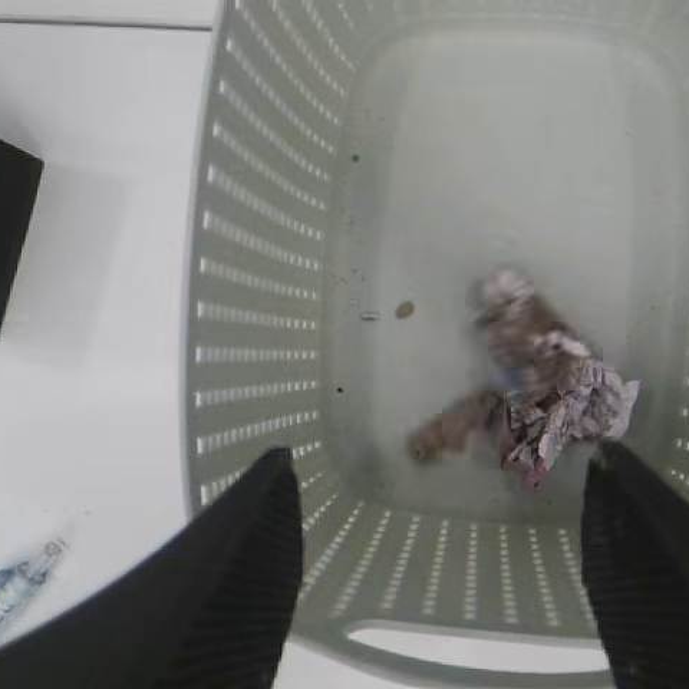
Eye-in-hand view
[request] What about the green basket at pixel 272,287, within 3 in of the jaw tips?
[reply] no
